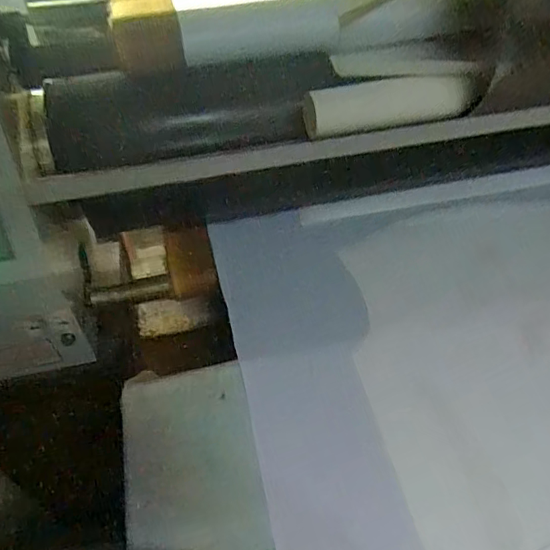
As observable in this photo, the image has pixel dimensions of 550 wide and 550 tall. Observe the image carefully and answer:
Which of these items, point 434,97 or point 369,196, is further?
point 369,196

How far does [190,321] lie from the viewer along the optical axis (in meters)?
0.981

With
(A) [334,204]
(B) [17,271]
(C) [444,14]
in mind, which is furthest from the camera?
(A) [334,204]

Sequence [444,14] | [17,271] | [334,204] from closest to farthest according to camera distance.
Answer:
[17,271], [444,14], [334,204]

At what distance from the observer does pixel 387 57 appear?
2.432ft

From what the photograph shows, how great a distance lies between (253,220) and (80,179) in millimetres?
337

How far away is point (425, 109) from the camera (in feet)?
2.248

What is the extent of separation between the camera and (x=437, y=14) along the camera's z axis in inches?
29.03

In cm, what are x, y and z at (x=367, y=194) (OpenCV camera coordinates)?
(16.4, -14.3, 89.2)

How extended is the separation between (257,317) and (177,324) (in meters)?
0.160

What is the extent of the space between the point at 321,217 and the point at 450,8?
1.202 ft

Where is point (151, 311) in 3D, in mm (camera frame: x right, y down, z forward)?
(-240, 71, 983)

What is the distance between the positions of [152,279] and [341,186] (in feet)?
1.159

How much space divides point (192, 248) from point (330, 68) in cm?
38.0

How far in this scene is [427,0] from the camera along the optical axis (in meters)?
0.725

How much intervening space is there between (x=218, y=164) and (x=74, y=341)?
359 millimetres

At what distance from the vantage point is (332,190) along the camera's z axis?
0.864 metres

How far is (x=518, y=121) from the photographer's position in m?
0.725

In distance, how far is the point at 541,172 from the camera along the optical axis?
89.8cm

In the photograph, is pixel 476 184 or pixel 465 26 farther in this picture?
pixel 476 184

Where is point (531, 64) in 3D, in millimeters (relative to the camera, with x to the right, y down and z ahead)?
(337, -276, 662)

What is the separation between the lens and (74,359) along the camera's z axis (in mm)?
805
